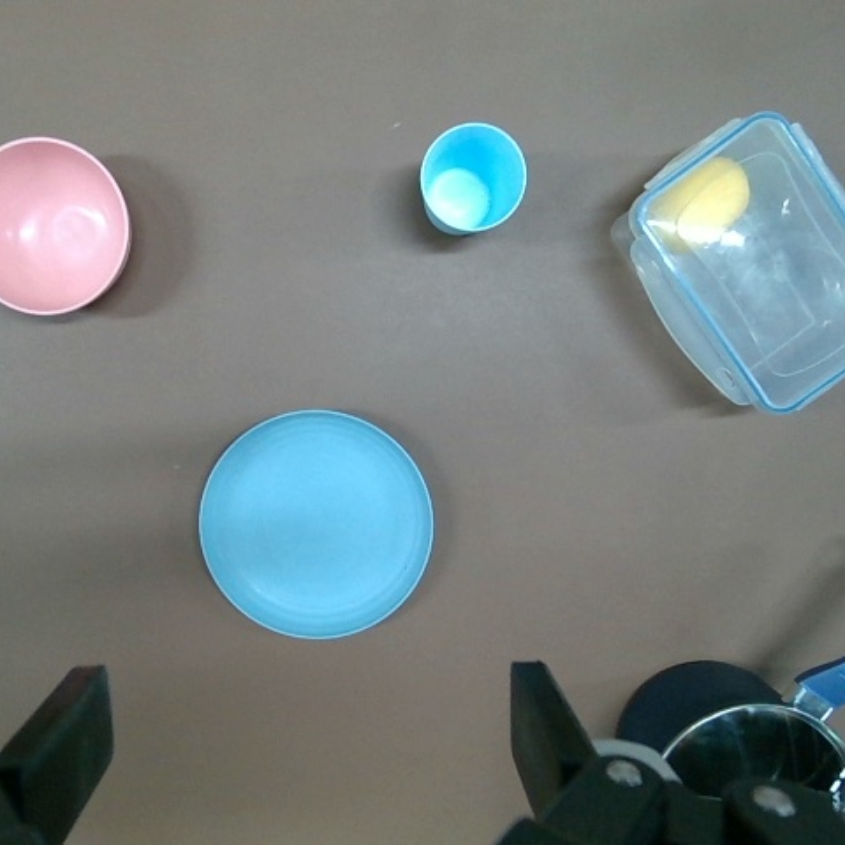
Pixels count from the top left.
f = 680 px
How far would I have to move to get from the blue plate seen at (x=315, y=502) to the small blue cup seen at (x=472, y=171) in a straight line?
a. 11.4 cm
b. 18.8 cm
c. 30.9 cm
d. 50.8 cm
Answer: c.
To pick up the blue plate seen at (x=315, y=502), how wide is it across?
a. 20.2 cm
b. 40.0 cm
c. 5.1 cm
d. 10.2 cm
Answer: a.
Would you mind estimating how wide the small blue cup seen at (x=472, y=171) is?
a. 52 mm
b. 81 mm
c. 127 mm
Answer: b.
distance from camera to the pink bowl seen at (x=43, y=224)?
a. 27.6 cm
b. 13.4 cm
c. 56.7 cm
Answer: c.
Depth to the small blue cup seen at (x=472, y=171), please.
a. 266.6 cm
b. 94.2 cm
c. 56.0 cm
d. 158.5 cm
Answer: c.
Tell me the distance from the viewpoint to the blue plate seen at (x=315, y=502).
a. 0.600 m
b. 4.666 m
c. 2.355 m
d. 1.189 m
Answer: a.
